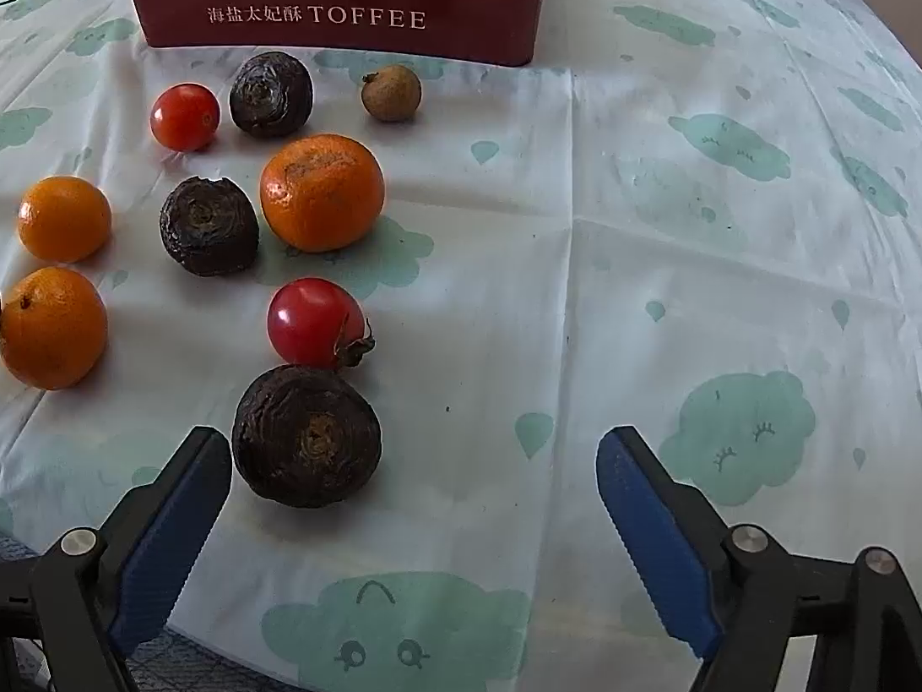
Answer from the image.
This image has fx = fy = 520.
Does the right side of the frame lie nearer to the tomato at (317, 325) than the left side does?
no

In a Cartesian frame with y pointing up over the image, would subtracting the y of the dark wrinkled fruit at (270, 89) from the y of the wrinkled dark-brown round fruit at (307, 436) give a positive or negative number?
negative

With +z pointing forward from the camera, does the wrinkled dark-brown round fruit at (307, 436) have the lesser z coordinate compared with the dark wrinkled fruit at (270, 89)?
yes

